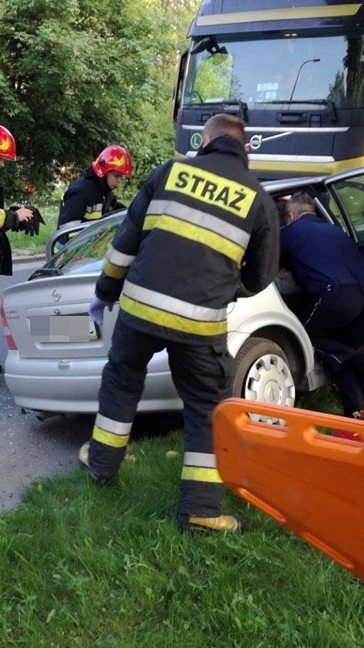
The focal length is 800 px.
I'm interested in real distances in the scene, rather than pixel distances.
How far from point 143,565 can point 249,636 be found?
55 centimetres

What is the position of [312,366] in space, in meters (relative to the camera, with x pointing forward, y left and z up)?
(4.54, -0.74, -0.24)

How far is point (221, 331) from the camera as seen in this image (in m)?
3.36

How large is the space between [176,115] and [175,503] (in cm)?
620

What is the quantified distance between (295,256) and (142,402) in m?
1.18

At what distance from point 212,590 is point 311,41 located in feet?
19.8

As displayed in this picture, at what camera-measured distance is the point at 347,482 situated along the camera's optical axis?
1718mm

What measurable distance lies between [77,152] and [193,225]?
1825cm

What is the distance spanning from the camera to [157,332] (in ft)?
10.7

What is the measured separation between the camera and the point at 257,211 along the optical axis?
3.31 meters

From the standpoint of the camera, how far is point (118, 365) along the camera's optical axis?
3515 millimetres

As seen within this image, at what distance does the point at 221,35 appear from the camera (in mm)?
8218

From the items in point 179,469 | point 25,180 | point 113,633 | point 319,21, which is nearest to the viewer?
point 113,633

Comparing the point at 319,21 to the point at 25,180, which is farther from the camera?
the point at 25,180

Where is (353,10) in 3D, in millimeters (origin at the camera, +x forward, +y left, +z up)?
(7190, -1510, 2757)

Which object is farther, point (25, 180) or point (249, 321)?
point (25, 180)

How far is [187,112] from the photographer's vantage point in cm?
862

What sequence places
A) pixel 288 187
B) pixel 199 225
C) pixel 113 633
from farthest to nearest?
pixel 288 187, pixel 199 225, pixel 113 633

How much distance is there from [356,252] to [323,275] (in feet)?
0.98

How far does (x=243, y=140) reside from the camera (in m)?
3.42

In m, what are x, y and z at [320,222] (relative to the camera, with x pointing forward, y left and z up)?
(4.51, -0.78, 0.57)

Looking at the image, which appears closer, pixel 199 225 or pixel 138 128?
pixel 199 225

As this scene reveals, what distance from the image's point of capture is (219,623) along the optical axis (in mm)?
2617
